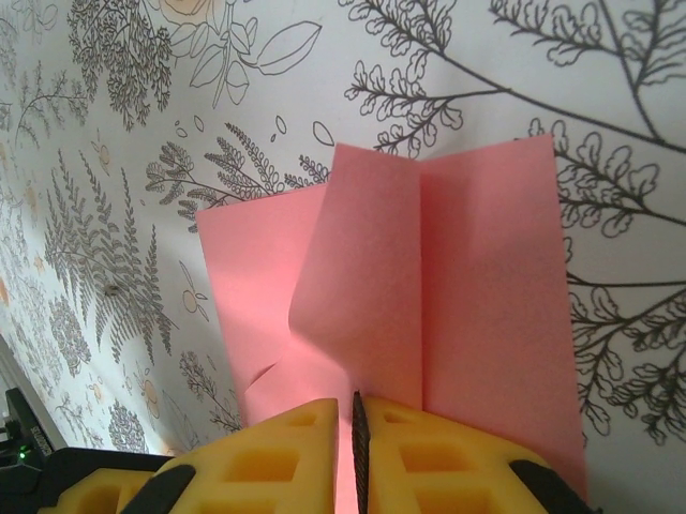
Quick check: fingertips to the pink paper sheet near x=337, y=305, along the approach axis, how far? Roughly 0.5 centimetres.
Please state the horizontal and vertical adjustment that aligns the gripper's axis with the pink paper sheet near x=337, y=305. Left by 0.3 centimetres and up by 2.6 centimetres.
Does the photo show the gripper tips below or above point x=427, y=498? Above.
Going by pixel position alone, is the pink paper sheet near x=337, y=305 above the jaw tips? Yes.
